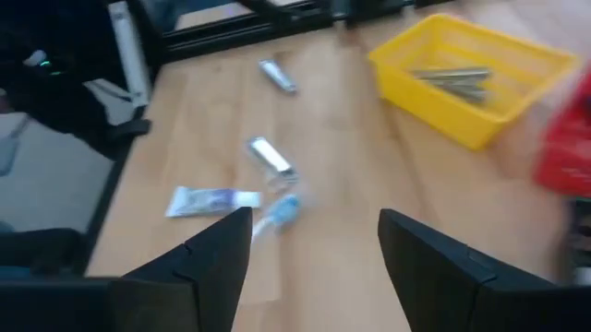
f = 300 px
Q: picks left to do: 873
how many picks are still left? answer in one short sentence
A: there are 873 picks left.
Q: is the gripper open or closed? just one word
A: open
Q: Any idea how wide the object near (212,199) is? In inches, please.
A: 1.0 inches
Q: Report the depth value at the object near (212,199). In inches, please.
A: 11.5 inches
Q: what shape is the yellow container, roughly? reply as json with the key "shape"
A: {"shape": "rectangular"}
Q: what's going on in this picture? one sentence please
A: a gripper's two black fingers are over a wooden table with a tube, a few small blurry items, a yellow bin holding some metallic things, and something red off to the side.
